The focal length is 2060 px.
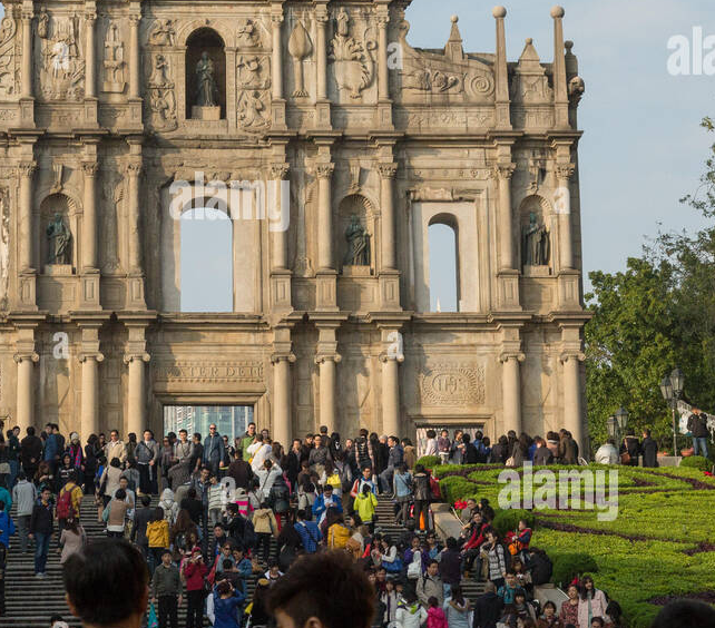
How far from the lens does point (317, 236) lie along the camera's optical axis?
5013 cm

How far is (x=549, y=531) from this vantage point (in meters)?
37.1

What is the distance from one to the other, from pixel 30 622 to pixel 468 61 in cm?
2572

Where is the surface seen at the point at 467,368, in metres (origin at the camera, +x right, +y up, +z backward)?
(2.63, -1.30, -49.97)

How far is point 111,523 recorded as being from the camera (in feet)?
110

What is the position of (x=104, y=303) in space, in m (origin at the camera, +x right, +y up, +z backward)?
(-6.07, 0.25, -49.17)

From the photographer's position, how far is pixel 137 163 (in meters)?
49.6

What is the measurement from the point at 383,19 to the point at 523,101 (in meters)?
4.04

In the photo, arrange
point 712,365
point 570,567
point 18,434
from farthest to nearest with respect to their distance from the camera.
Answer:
1. point 712,365
2. point 18,434
3. point 570,567

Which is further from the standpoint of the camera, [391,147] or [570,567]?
[391,147]

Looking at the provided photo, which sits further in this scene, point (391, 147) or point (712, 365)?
point (712, 365)

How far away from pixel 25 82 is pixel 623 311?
70.7ft

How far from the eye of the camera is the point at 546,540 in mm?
35771

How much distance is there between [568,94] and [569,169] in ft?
6.42

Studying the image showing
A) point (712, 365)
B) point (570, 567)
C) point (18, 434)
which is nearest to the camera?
point (570, 567)

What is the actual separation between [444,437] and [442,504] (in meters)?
8.35

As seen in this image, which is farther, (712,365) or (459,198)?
(712,365)

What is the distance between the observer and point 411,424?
49.6m

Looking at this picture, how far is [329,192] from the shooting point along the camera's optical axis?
5015 cm

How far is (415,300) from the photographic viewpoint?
166 ft

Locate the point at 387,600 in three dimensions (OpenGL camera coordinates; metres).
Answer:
(0.40, -3.94, -28.53)

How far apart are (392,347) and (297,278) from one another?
2890mm

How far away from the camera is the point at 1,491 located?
32061mm
